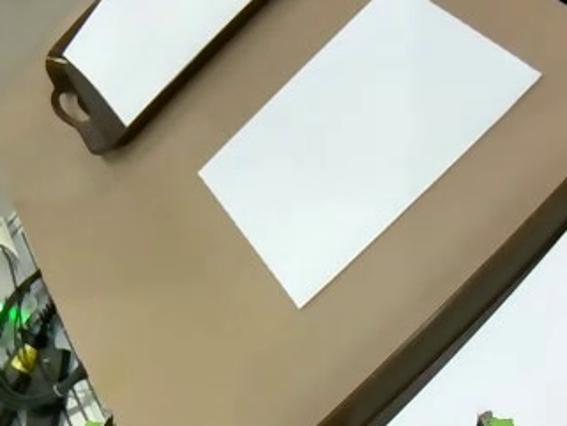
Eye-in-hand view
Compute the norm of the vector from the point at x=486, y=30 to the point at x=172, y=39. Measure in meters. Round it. 0.40 m
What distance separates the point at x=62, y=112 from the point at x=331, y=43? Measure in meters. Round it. 0.37 m
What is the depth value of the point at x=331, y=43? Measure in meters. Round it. 0.66 m
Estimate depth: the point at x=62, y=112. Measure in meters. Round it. 0.80 m
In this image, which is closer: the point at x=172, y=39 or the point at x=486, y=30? the point at x=486, y=30
